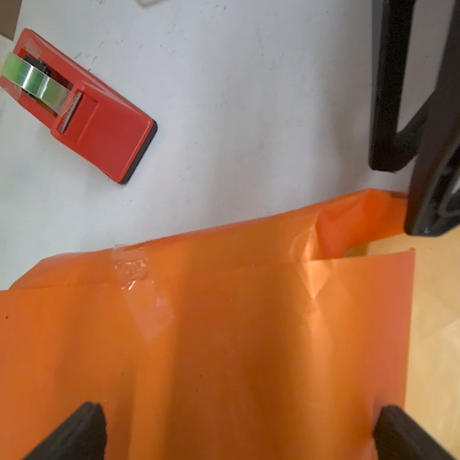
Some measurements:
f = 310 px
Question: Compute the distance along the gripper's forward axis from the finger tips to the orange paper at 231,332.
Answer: 29 mm more.

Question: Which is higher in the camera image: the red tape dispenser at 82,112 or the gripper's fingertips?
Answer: The red tape dispenser at 82,112 is higher in the camera image.

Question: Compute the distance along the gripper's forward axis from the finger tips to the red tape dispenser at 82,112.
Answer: 190 mm more.

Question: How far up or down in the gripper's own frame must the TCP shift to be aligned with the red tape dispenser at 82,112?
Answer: You'd move 71 mm up.

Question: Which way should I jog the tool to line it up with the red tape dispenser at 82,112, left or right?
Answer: The red tape dispenser at 82,112? left.

